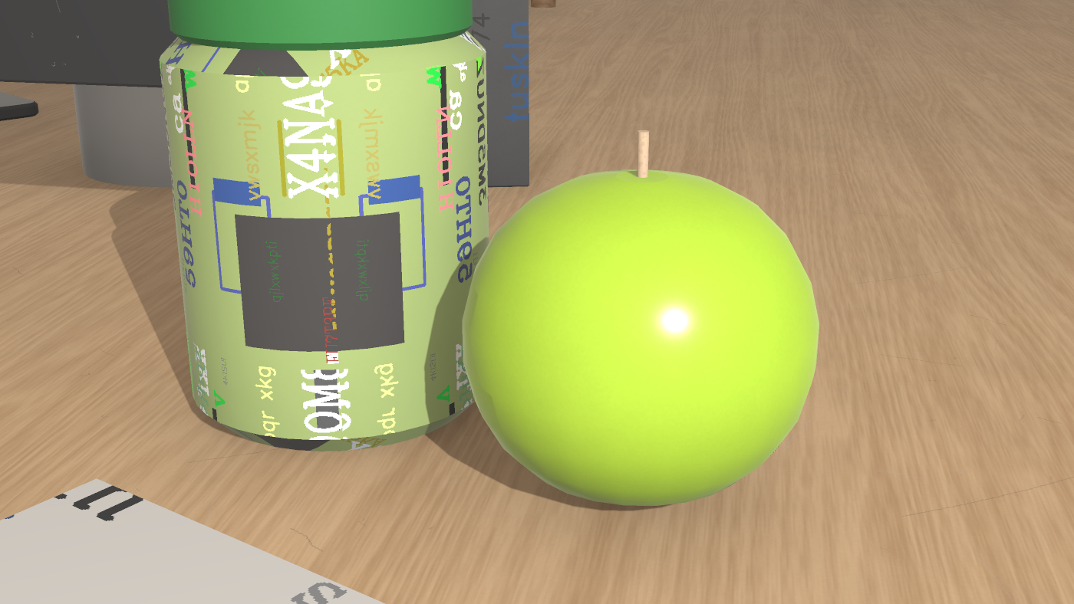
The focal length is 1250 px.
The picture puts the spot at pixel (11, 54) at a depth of 17.3 inches.
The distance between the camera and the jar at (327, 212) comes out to 11.5 inches.
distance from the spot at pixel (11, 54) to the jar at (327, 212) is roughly 8.3 inches
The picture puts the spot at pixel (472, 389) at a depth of 11.2 inches.
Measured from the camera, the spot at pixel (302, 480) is 12.0 inches away.
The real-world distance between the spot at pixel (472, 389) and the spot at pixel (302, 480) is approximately 2.0 inches.
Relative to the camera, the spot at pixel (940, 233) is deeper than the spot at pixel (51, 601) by 12.9 inches.
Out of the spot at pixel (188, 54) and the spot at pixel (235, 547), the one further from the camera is the spot at pixel (188, 54).
